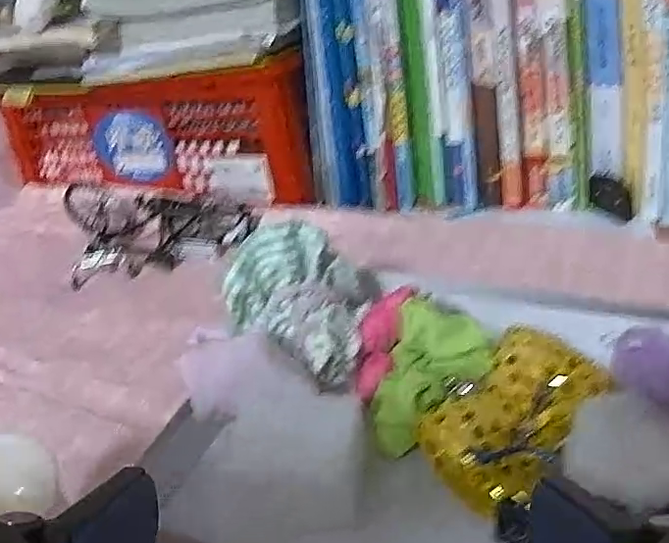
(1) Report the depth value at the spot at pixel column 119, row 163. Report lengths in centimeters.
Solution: 71.1 cm
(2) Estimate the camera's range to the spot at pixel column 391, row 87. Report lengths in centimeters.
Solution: 57.0 cm
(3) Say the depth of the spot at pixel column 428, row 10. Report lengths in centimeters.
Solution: 53.4 cm
